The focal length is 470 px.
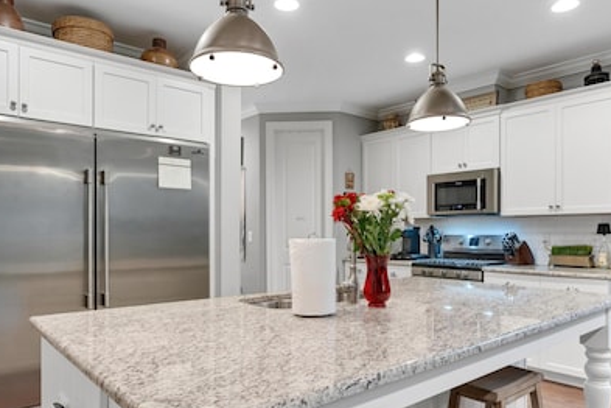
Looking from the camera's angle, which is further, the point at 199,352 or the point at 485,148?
the point at 485,148

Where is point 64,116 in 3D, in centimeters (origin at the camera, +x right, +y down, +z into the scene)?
(-142, -51, 281)

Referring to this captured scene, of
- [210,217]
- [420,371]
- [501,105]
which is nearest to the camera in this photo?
[420,371]

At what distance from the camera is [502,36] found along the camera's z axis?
11.6ft

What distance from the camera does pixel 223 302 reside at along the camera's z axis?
6.37 ft

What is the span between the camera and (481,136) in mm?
4365

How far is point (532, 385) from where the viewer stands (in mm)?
1865

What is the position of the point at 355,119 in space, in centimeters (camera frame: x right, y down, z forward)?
(57, -96, 547)

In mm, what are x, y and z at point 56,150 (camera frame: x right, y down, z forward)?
(-1427, -303, 2723)

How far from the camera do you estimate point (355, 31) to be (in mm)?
3474

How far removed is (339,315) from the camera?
5.38 feet

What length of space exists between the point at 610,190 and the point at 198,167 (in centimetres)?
302

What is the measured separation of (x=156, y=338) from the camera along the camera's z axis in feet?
4.19

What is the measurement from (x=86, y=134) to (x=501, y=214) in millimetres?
3398

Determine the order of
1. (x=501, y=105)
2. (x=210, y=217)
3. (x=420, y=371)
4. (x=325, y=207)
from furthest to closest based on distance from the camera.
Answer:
1. (x=325, y=207)
2. (x=501, y=105)
3. (x=210, y=217)
4. (x=420, y=371)

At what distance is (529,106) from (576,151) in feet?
1.84

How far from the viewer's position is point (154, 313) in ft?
5.49

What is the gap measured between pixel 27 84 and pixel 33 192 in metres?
0.61

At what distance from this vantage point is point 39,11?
3033mm

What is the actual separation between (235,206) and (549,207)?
255 cm

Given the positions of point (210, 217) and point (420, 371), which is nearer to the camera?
point (420, 371)

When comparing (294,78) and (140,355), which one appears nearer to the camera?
(140,355)

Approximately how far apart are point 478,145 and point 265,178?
220 centimetres
